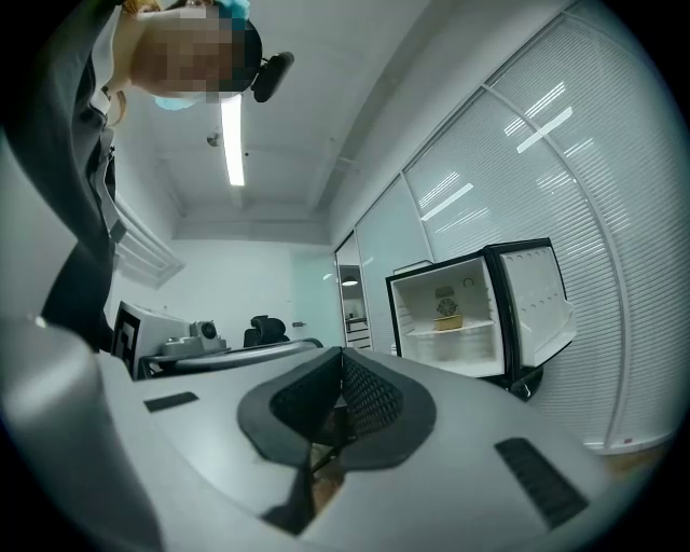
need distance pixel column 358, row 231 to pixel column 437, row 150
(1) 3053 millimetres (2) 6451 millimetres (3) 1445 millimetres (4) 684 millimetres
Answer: 3
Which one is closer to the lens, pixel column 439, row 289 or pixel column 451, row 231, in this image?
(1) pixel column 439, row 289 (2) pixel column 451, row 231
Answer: 1
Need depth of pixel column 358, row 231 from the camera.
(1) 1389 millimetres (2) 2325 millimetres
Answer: 2
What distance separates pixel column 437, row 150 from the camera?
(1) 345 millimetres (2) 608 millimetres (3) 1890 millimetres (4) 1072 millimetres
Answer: 4
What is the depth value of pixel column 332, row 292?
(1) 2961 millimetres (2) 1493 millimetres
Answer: 1
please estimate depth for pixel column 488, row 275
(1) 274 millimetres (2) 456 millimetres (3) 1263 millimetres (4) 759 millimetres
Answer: 2
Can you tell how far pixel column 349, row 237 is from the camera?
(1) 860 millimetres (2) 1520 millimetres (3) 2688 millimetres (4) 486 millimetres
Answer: 3
